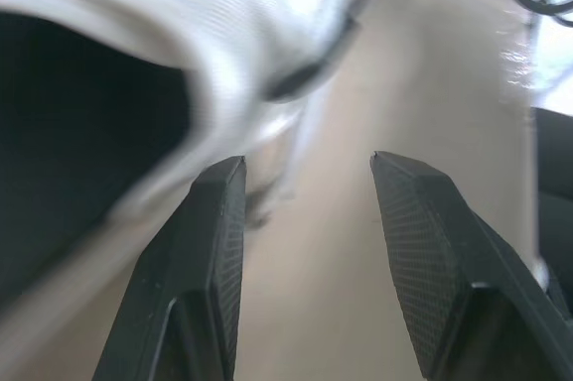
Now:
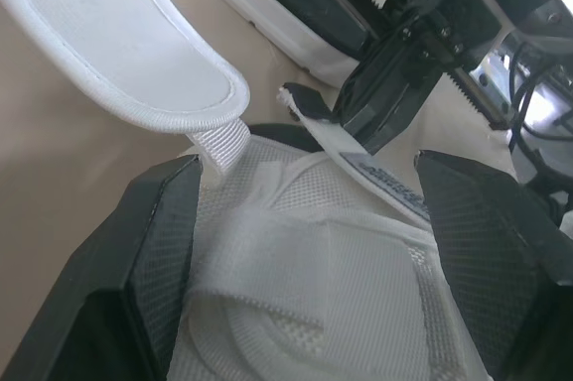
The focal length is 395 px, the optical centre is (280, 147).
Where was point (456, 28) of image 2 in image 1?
out of view
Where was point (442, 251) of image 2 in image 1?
on the gripper
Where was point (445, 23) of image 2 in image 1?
out of view
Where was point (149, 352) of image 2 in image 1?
on the gripper
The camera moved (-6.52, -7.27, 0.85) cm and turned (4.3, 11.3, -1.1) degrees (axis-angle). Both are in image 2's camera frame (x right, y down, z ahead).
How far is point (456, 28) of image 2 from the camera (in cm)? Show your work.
In image 1: out of view, so can't triangulate
Depth by eye ≈ 17.8 cm
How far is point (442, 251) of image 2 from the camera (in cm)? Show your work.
In image 1: it moves with the camera, so can't triangulate
Depth by eye ≈ 8.3 cm
